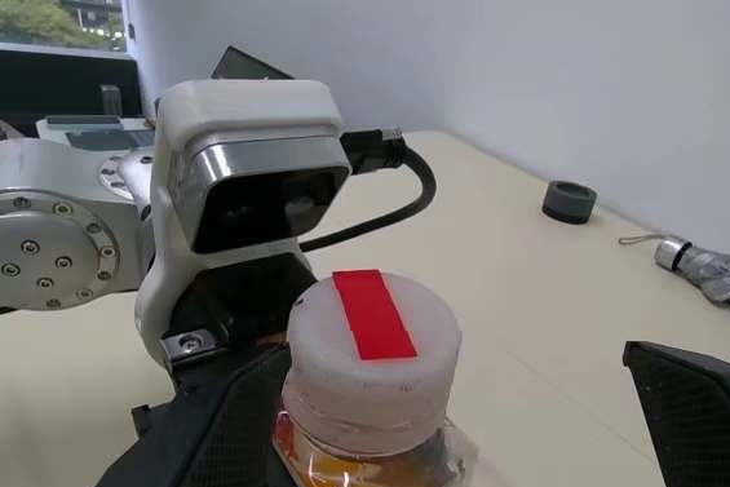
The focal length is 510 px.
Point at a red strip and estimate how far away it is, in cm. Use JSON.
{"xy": [383, 339], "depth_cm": 11.6}
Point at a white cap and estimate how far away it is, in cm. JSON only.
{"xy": [359, 406], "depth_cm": 11.0}
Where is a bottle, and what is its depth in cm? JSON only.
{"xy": [371, 448], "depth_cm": 11.8}
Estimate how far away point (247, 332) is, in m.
0.150
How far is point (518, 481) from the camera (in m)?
0.294
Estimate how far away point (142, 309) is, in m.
0.167
